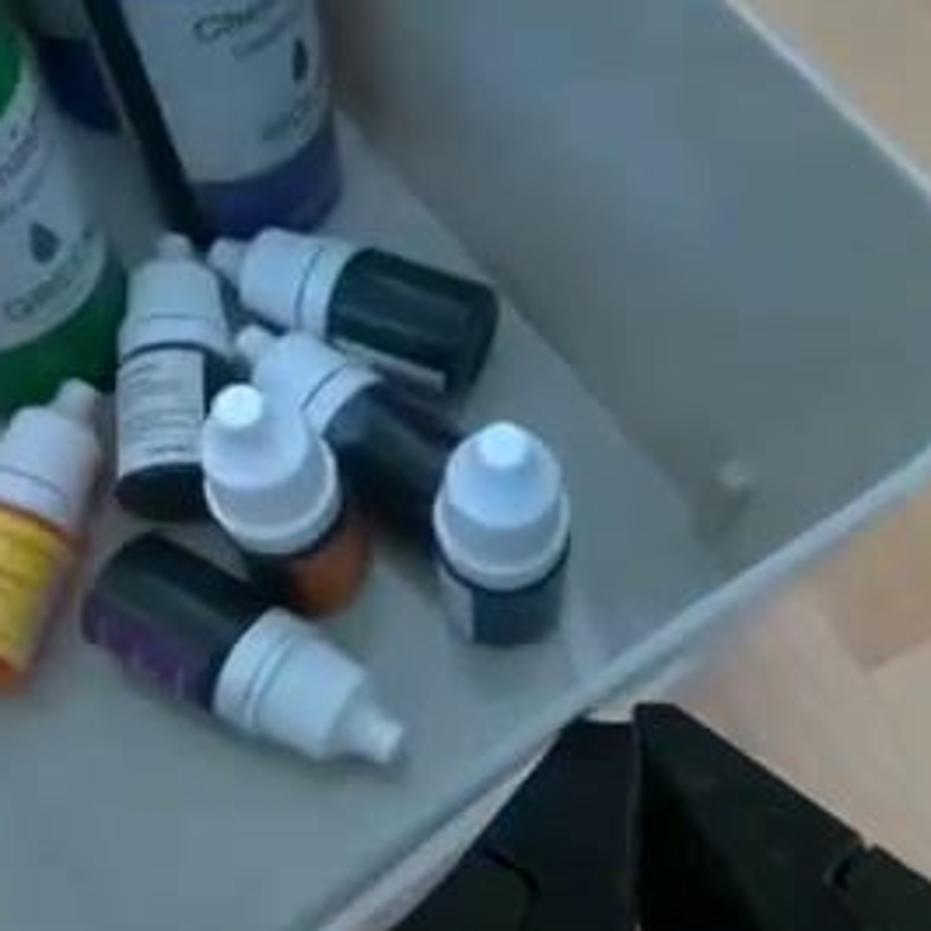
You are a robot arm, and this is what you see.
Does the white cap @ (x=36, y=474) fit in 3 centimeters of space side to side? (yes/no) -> Yes
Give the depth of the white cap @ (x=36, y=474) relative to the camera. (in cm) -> 17.3
